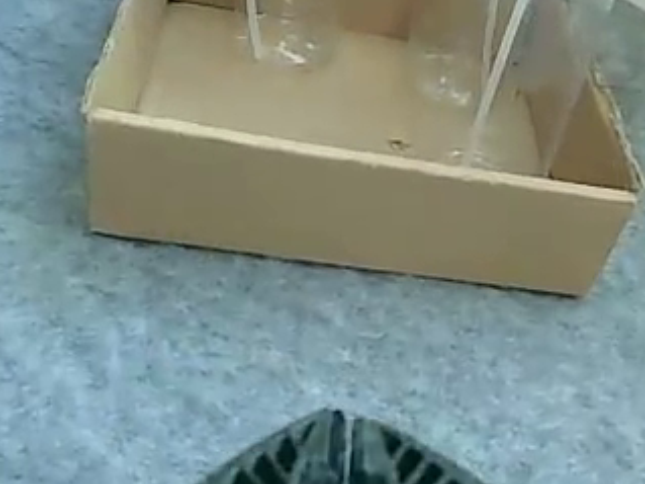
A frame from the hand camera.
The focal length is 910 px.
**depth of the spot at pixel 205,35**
355 millimeters, roughly.

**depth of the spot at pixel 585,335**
267 millimeters, roughly.

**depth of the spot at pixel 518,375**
250 millimeters, roughly.

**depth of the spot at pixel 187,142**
239 millimeters, roughly.

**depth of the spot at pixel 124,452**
214 millimeters, roughly.

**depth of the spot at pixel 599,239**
259 millimeters, roughly.

